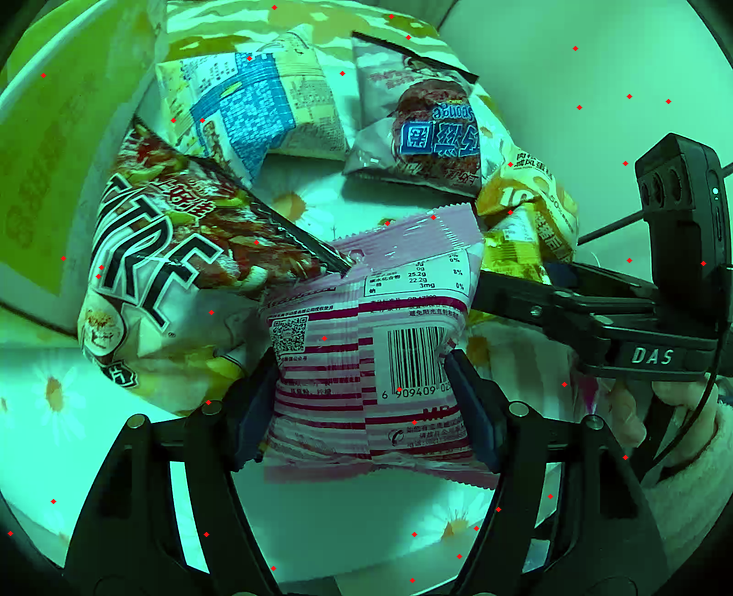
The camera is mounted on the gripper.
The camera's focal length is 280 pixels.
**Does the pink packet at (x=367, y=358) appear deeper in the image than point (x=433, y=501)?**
no

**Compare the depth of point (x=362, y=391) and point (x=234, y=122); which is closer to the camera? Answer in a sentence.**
Pretty sure it's point (x=362, y=391).

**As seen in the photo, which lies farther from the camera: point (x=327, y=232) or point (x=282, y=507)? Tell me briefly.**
Farther: point (x=327, y=232)

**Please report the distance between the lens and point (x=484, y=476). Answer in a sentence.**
Point (x=484, y=476) sits about 3.1 inches away.

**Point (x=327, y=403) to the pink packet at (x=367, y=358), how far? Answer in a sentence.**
My estimate is 0.9 inches.

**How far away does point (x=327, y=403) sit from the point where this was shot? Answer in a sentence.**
That's 3.6 inches.

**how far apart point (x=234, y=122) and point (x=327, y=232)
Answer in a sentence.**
It comes to 3.4 inches.

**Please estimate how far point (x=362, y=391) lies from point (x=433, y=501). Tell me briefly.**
About 4.6 inches.

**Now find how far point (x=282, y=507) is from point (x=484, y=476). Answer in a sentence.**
That's roughly 4.2 inches.

